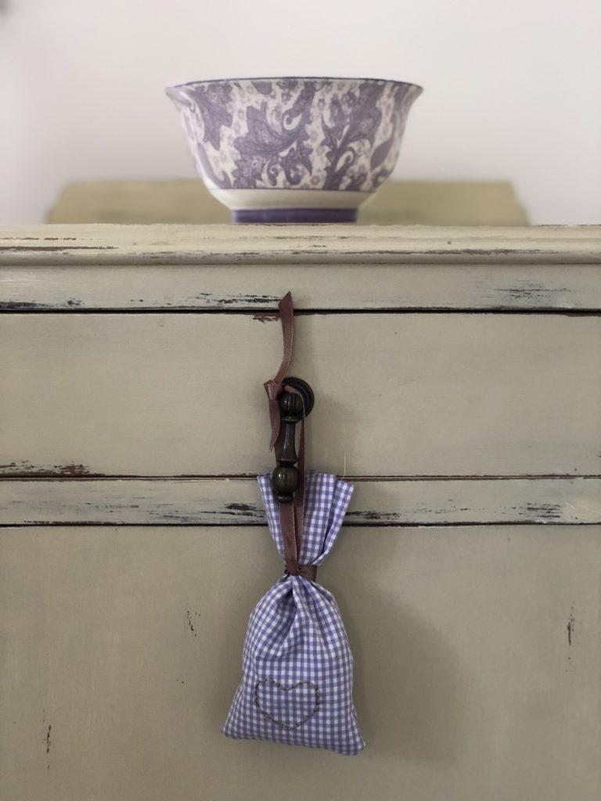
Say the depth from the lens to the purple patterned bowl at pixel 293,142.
74.3 cm.
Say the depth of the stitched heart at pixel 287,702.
66.8 cm.
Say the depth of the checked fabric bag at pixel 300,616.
67.3 cm.
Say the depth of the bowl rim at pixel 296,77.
73.1 cm.
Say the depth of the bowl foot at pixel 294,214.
76.5 cm.
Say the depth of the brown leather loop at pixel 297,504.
67.9 cm.
